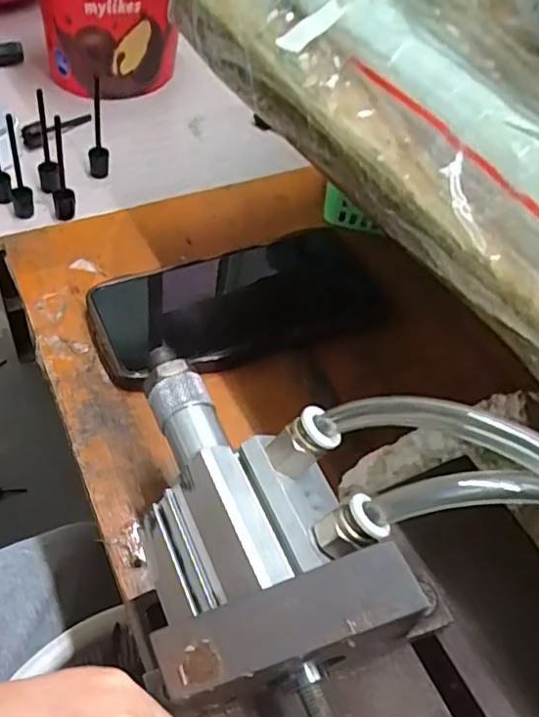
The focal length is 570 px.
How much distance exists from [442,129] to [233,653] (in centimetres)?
17.8

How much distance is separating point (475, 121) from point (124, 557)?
0.203 meters

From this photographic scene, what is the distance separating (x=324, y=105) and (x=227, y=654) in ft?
0.660

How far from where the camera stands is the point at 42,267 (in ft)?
1.209

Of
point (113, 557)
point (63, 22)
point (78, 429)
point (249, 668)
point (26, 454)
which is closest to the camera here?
point (249, 668)

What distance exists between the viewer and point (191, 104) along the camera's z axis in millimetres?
523

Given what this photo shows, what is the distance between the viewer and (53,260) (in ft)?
1.229

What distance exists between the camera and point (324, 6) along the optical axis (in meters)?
0.277

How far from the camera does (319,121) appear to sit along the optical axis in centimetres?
25.1

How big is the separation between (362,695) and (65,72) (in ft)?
1.677

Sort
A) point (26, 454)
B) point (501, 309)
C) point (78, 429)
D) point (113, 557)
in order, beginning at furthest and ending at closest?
point (26, 454), point (78, 429), point (113, 557), point (501, 309)

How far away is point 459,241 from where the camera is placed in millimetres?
204

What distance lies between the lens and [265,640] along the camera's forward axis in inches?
5.53

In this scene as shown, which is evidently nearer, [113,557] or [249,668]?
[249,668]

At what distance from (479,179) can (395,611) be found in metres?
0.133

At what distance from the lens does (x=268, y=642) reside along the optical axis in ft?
0.460

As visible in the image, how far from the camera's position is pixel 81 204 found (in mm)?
413

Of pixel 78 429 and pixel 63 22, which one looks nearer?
pixel 78 429

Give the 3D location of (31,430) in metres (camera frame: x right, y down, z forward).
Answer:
(-0.488, 0.149, 1.074)

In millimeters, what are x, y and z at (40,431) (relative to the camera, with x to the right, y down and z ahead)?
(-466, 150, 1069)

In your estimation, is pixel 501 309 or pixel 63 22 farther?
pixel 63 22

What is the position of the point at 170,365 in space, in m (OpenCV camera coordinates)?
(-0.043, 0.006, 0.233)

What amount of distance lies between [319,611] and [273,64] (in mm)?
218
